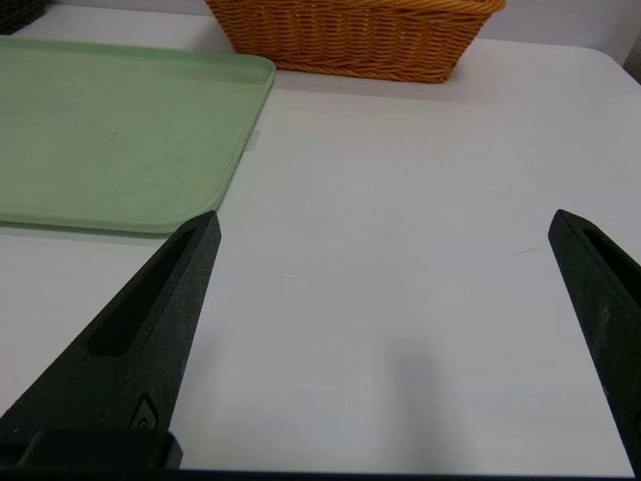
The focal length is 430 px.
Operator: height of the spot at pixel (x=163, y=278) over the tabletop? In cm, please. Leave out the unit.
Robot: 11.2
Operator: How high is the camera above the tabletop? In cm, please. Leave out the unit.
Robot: 18.3
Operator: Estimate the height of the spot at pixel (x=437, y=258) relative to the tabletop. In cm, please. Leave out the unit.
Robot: 0.0
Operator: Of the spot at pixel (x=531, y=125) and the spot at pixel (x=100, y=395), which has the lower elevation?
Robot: spot at pixel (x=531, y=125)
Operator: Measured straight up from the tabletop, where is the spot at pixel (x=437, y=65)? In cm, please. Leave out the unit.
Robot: 2.3
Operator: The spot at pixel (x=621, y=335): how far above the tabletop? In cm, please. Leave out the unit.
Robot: 11.5
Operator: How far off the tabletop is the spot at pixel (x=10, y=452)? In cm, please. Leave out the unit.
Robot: 12.0
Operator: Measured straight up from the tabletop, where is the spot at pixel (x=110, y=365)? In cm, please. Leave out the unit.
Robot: 11.8
